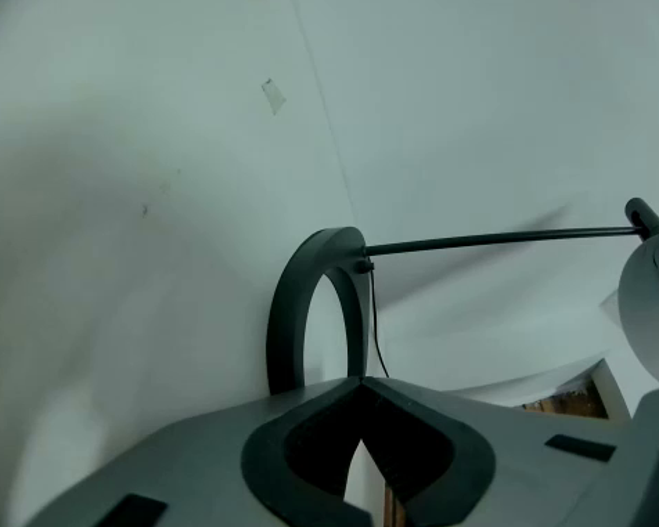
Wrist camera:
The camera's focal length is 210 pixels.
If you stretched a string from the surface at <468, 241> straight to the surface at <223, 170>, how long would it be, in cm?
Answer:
about 21.0 centimeters
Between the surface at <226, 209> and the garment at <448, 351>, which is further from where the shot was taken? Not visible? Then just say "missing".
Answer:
missing
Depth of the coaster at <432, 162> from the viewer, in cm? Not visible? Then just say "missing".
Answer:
missing
